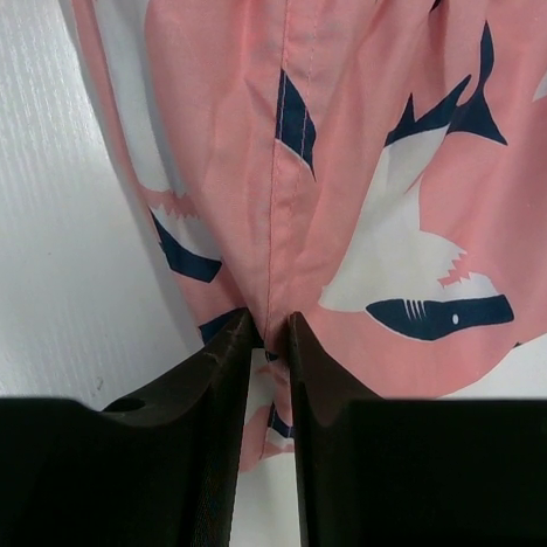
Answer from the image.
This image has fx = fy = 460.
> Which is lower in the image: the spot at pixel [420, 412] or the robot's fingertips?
the spot at pixel [420, 412]
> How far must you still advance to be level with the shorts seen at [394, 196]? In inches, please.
2.1
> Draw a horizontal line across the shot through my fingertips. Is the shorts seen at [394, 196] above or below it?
above
